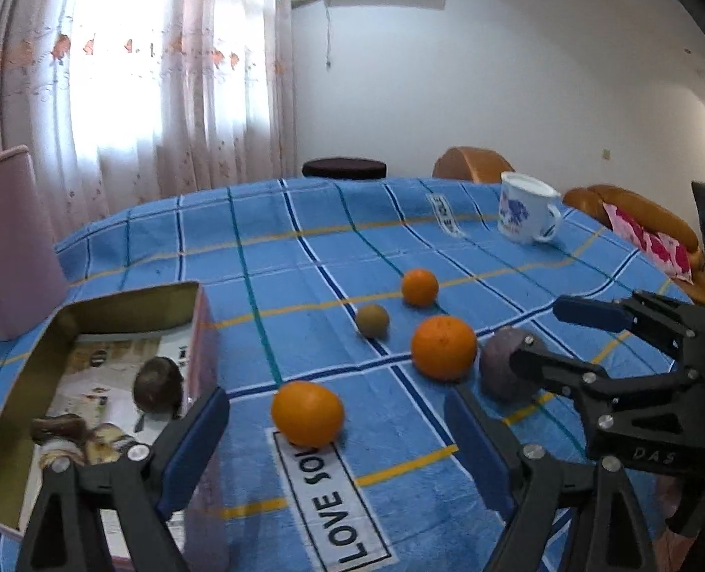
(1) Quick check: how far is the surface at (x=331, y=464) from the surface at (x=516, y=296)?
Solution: approximately 0.25 m
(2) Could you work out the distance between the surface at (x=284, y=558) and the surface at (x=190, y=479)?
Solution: approximately 0.08 m
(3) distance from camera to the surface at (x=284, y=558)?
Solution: approximately 0.09 m
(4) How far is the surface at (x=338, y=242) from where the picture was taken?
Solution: approximately 0.38 m
